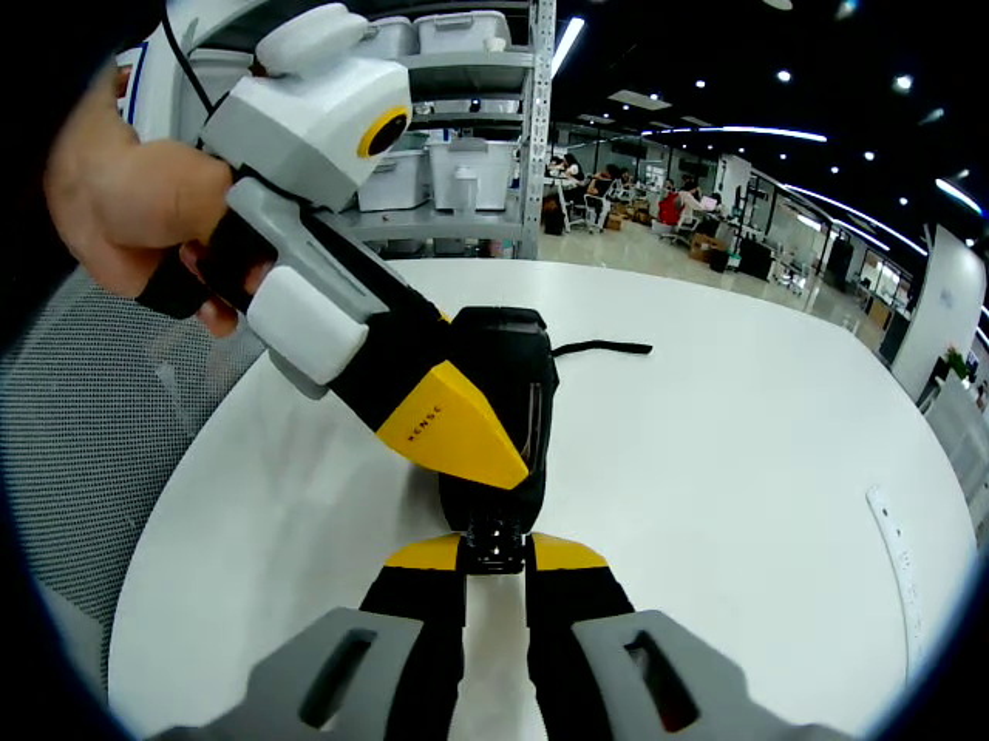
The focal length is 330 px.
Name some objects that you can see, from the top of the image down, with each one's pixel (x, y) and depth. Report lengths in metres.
1. gray metal shelf: [438, 119], 1.511 m
2. clear plastic storage bin: [492, 162], 0.882 m
3. clear plastic bottle: [465, 179], 0.863 m
4. clear plastic storage bin: [401, 181], 0.980 m
5. gray metal shelf: [421, 223], 0.873 m
6. cardboard box: [700, 244], 3.451 m

